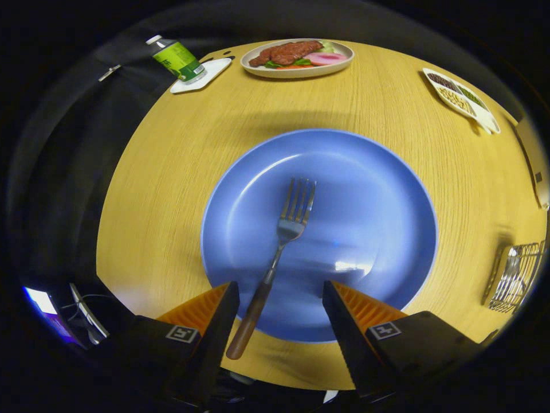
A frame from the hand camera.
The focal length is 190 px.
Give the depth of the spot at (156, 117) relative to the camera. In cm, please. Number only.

29.8

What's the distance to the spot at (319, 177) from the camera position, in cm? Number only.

16.7

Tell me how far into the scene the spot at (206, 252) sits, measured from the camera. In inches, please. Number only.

6.0

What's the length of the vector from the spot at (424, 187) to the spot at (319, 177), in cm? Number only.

9.7

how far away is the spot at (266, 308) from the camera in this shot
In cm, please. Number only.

14.5

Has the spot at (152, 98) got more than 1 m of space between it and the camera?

no

